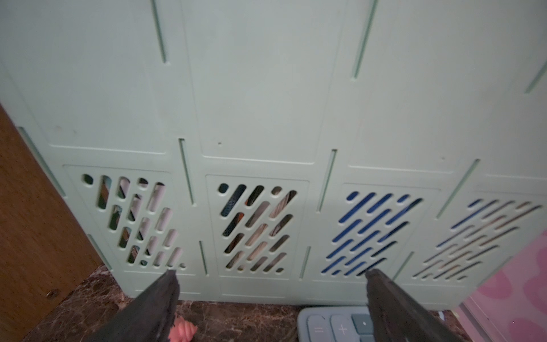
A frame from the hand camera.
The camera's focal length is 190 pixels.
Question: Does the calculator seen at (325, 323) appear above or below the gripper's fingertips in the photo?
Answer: below

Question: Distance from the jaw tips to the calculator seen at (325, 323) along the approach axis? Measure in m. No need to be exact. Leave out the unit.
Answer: 0.03

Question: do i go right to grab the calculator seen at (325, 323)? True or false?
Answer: true

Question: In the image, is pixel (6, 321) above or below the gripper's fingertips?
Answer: below

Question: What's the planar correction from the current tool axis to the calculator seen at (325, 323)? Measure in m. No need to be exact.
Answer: right 0.05, then down 0.10

